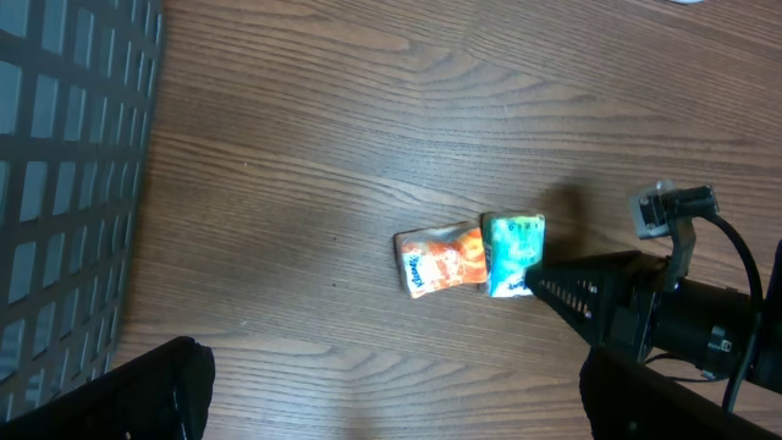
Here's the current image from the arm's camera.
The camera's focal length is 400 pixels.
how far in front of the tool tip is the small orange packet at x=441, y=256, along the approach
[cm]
22.3 centimeters
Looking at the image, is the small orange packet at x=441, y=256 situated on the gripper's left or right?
Right
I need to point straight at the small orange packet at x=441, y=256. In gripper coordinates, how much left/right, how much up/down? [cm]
Right 4.2 centimeters; down 10.4 centimeters
